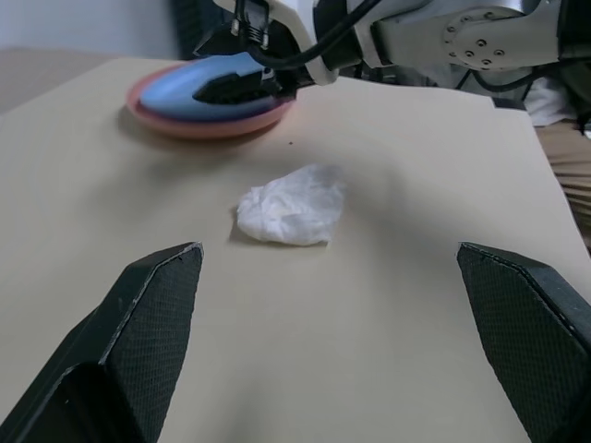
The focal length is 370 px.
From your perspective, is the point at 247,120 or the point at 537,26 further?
the point at 247,120

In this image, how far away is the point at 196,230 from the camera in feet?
0.920

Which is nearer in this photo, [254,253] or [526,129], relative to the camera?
[254,253]

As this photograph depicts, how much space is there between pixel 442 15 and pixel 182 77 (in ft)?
1.140

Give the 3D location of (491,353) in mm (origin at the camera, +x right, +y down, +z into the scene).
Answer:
(46, 31, 84)

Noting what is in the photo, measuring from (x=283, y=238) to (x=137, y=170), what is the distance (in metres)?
0.172

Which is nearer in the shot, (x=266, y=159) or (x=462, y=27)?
(x=462, y=27)

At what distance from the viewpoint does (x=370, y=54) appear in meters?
0.276

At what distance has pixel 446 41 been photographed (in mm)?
242

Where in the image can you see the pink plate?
[199, 130]

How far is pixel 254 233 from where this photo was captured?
26.6cm

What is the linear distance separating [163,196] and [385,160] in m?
0.208

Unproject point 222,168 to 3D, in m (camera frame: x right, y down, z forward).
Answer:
(-0.069, -0.051, 0.343)

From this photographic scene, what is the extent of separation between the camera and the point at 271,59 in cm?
27.5

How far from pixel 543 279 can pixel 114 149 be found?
0.390 m

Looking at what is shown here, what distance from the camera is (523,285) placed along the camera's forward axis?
0.239ft

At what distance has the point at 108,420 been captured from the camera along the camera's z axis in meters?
0.059

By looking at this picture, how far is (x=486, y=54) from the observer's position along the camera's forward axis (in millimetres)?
236
